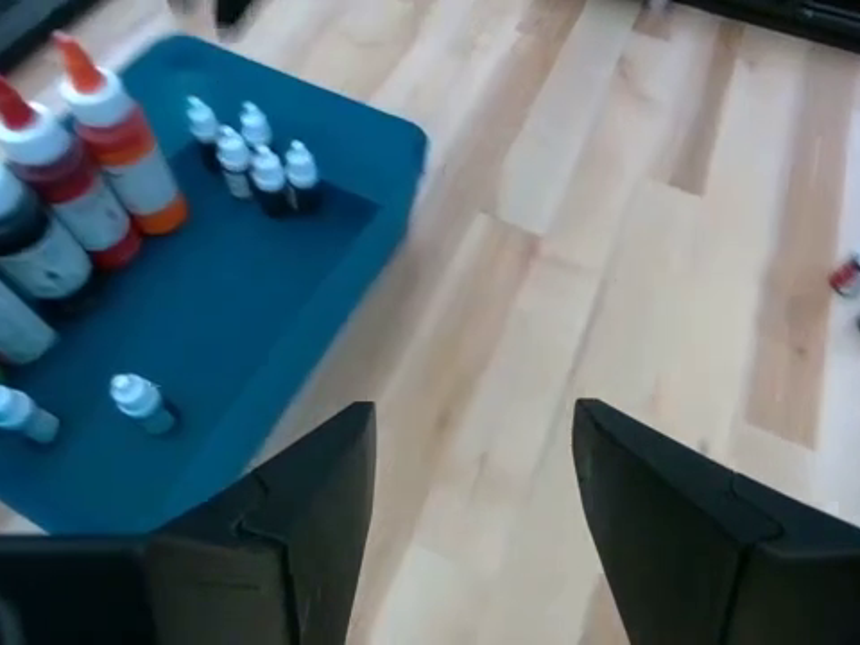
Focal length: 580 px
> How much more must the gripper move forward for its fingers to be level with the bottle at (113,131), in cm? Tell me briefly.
20.7 cm in the pointing direction.
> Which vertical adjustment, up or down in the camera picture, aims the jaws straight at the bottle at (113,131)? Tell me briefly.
Up in the wrist-cam view.
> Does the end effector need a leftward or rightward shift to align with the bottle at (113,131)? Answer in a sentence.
For the bottle at (113,131), it's left.
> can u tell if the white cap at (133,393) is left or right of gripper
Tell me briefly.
Hmm, left.
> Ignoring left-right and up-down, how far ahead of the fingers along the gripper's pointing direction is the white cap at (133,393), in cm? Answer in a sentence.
That'd be 13.7 cm.
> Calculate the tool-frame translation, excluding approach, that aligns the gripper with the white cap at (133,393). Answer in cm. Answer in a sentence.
Move the gripper 14.3 cm to the left and 6.1 cm down.
